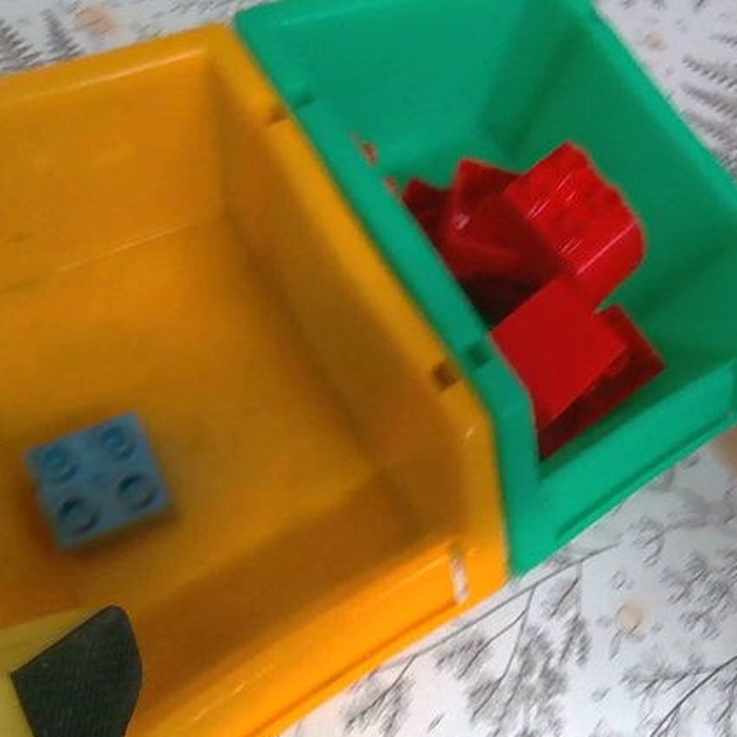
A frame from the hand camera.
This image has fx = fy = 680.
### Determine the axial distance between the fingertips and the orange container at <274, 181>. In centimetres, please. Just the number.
12.6

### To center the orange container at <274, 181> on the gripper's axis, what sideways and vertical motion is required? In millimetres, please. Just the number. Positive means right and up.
[-51, 42]

